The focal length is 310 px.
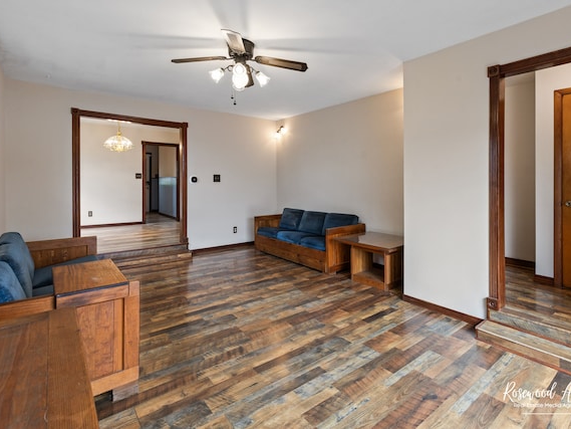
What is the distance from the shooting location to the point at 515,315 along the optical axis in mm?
2523

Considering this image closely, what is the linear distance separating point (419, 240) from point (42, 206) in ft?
15.7

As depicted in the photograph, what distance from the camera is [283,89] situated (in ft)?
14.0

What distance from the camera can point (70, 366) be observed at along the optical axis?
90 centimetres

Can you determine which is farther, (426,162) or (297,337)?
(426,162)

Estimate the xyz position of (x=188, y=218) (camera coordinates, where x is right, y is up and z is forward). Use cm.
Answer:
(-170, -7, 550)

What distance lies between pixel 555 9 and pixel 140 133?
835 centimetres

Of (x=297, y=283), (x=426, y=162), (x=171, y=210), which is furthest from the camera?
(x=171, y=210)

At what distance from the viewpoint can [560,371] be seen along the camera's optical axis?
2059 mm

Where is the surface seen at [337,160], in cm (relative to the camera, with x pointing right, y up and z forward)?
(88, 91, 517)

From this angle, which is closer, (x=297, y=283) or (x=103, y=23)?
(x=103, y=23)

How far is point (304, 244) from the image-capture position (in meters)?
4.67

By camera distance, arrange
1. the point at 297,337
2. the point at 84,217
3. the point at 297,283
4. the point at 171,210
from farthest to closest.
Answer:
1. the point at 171,210
2. the point at 84,217
3. the point at 297,283
4. the point at 297,337

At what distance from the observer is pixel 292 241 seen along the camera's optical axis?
490 cm

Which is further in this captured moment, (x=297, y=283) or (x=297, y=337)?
(x=297, y=283)

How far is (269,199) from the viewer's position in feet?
21.4

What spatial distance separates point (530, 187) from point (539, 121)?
958 millimetres

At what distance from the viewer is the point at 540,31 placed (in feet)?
7.64

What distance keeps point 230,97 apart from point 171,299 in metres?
3.04

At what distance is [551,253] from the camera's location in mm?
3375

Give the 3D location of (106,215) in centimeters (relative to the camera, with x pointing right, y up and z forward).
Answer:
(-458, -3, 810)

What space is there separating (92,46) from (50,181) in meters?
2.18

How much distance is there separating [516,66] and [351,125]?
8.39ft
